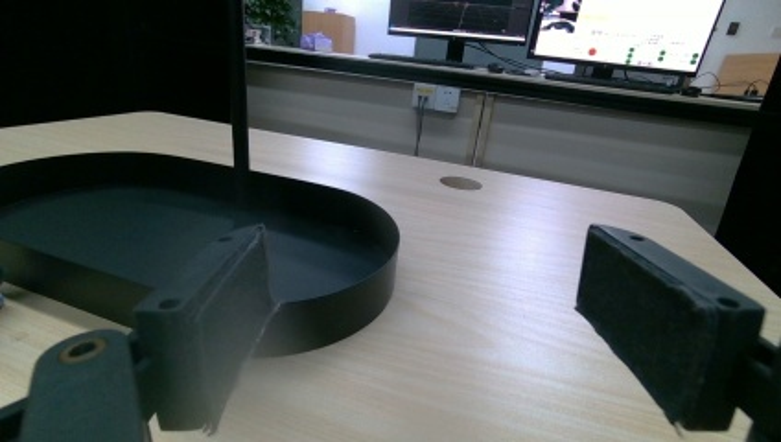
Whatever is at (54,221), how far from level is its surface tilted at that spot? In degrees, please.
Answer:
0 deg
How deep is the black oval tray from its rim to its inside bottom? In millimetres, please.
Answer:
28 mm
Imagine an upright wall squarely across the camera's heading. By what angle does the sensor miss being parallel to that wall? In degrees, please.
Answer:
23 deg
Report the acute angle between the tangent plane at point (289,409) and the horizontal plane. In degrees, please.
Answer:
0 deg
